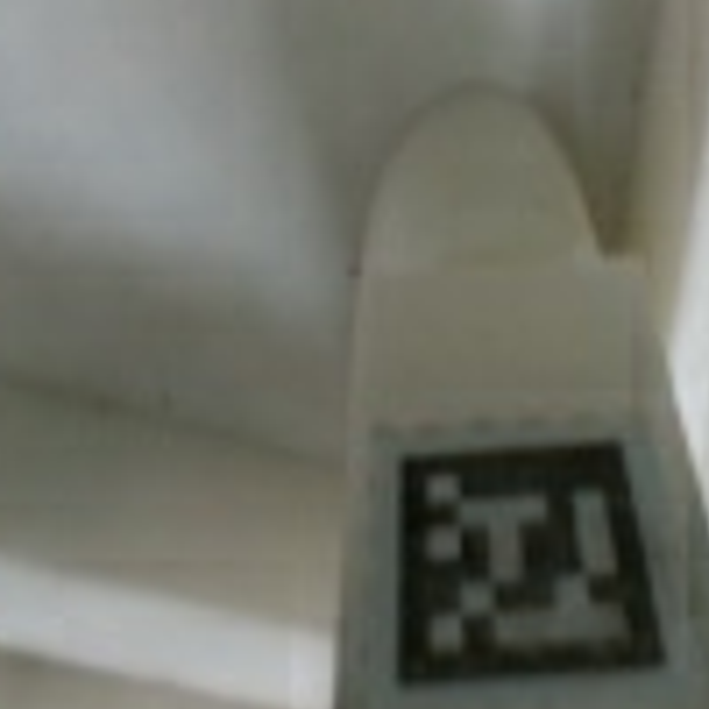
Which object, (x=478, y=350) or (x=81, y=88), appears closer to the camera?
(x=478, y=350)

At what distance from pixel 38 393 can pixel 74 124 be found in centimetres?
2.2

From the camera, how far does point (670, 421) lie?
96mm

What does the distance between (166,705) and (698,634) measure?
8.3 cm

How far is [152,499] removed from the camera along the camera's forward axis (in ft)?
0.489

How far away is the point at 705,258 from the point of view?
0.421 feet

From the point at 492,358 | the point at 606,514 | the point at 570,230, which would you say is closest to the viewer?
the point at 606,514

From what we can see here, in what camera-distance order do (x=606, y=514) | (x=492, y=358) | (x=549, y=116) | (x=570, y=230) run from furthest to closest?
(x=549, y=116) → (x=570, y=230) → (x=492, y=358) → (x=606, y=514)

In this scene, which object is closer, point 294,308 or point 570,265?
point 570,265

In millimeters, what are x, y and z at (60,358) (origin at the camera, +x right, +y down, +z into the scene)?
(-40, 0, 158)

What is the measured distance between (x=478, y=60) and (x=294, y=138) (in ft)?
0.084

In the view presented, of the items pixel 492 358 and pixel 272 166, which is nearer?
pixel 492 358

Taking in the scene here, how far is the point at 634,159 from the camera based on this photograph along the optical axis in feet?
0.498

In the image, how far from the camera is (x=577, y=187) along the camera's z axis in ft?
0.459

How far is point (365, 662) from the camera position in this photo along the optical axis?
7.6cm

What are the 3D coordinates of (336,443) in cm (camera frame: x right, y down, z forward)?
(-0.2, 0.7, 16.2)

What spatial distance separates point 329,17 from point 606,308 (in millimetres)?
50

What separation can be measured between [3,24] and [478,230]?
0.063 m

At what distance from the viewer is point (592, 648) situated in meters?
0.075

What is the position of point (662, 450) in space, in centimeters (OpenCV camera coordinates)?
(2.5, 0.4, 8.8)

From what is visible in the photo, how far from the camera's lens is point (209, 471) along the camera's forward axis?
6.12 inches

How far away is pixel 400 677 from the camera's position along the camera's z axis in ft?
0.247
